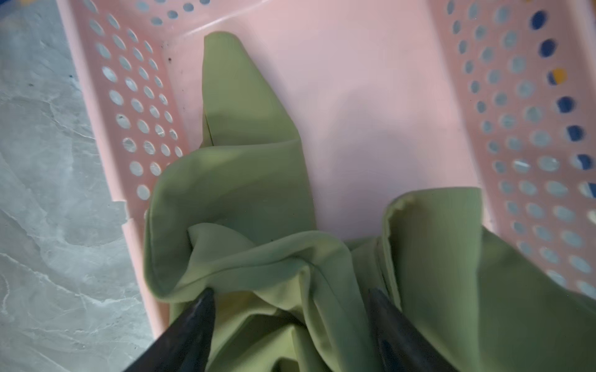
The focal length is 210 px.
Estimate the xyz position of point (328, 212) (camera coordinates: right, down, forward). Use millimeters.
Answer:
(33, 27, 186)

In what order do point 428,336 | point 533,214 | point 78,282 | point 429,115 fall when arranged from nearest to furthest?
point 428,336 < point 533,214 < point 429,115 < point 78,282

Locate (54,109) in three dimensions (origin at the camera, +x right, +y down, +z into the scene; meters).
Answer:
(-0.241, -0.067, 0.212)

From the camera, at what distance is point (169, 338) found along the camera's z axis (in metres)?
0.067

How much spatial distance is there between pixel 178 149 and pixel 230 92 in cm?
6.4

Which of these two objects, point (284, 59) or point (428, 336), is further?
point (284, 59)

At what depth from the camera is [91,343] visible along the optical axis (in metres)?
0.211

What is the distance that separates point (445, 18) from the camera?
0.163 m

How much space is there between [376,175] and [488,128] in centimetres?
8.3

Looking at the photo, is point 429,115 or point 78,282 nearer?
point 429,115

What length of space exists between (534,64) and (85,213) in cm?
36.7

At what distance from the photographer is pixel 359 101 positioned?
0.598 feet

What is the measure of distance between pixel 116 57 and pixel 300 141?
0.140m

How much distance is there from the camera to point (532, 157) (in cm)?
13.1

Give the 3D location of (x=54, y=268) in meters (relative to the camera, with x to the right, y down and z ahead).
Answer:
(-0.243, 0.085, 0.214)

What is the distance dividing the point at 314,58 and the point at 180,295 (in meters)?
0.189

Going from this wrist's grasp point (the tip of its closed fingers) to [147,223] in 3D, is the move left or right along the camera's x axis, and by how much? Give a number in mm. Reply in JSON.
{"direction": "left", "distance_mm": 81}

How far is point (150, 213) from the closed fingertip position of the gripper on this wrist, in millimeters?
90

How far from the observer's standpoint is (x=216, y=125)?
18.4cm

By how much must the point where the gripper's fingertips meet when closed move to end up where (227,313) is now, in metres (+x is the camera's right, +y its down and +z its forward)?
(-0.030, 0.011, 0.009)

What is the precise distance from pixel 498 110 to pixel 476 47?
0.044 m

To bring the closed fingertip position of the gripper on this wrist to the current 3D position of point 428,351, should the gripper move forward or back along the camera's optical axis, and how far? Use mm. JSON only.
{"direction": "back", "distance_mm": 34}

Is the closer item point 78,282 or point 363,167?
point 363,167

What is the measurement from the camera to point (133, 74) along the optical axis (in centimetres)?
14.9

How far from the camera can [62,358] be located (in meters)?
0.214

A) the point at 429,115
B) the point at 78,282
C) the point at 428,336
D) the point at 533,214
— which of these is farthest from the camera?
the point at 78,282

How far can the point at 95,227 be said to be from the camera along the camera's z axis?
0.210 metres
